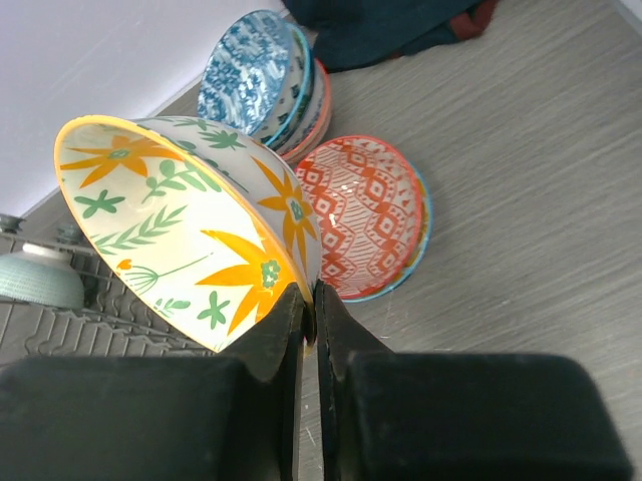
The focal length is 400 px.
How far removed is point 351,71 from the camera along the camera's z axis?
0.407 m

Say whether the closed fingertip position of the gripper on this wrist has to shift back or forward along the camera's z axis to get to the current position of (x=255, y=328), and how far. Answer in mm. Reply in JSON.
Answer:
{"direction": "back", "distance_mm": 51}

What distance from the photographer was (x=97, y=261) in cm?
51.3

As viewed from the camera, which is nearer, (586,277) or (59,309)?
(586,277)

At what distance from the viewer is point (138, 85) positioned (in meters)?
0.512

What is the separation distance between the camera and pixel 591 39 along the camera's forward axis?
0.314 meters

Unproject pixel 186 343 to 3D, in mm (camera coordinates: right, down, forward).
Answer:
(-140, 106, 424)

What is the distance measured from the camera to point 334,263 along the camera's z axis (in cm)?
31.7

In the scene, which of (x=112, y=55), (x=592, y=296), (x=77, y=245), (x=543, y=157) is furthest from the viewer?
(x=112, y=55)

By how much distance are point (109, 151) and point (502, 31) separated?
34.8cm

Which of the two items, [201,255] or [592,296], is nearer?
[201,255]

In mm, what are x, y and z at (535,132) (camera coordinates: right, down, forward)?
(178, -91, 317)

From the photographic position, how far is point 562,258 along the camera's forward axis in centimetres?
29.0

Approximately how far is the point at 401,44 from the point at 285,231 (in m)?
0.319

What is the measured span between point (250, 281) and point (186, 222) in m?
0.043

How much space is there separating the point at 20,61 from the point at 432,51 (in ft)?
1.464

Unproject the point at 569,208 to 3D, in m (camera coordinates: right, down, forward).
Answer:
(0.192, -0.027, 0.295)

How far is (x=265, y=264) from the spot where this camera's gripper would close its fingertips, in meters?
0.049

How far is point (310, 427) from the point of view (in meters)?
0.344

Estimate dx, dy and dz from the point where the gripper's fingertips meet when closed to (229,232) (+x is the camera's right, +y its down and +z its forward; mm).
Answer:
(-40, -24, 45)

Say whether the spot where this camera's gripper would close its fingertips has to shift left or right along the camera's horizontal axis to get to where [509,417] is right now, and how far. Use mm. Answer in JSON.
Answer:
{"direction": "right", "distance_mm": 18}

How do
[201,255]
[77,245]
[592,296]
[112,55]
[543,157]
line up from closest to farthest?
[201,255] → [592,296] → [543,157] → [77,245] → [112,55]

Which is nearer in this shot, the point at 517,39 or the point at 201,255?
the point at 201,255

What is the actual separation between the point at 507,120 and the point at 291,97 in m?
0.182

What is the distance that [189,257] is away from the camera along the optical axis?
0.646 feet

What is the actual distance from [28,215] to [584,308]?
2.387 feet

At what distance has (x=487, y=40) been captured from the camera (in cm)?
35.1
